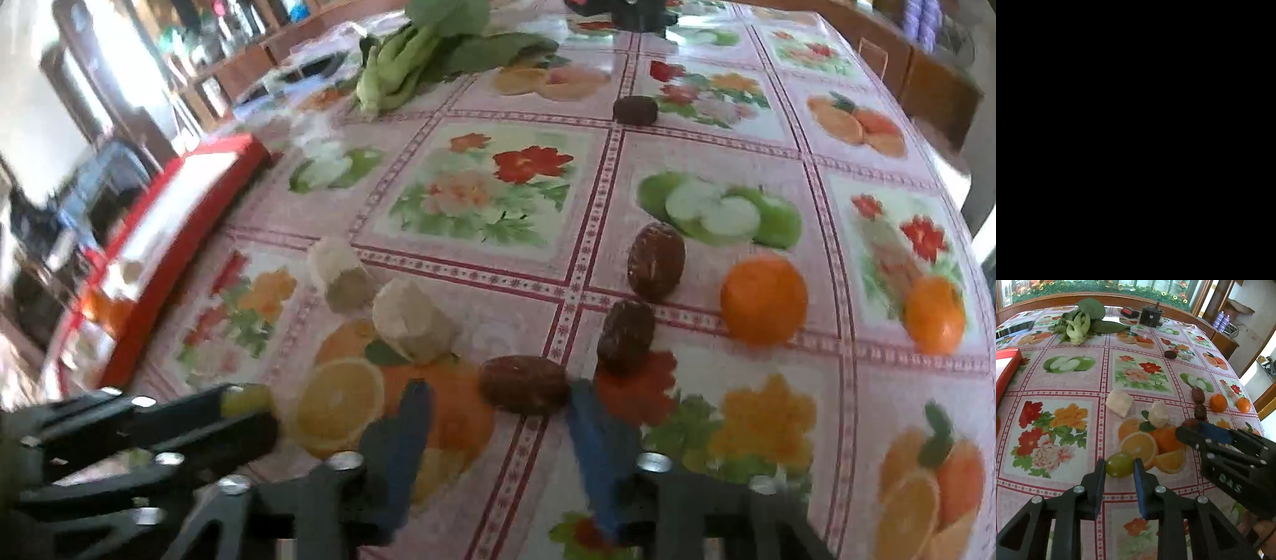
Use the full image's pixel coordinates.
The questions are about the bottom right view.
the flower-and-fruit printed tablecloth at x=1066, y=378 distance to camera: 18 cm
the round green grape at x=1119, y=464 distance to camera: 11 cm
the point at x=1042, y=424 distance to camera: 13 cm
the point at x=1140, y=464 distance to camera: 11 cm
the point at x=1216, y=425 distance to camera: 21 cm
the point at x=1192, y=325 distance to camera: 48 cm
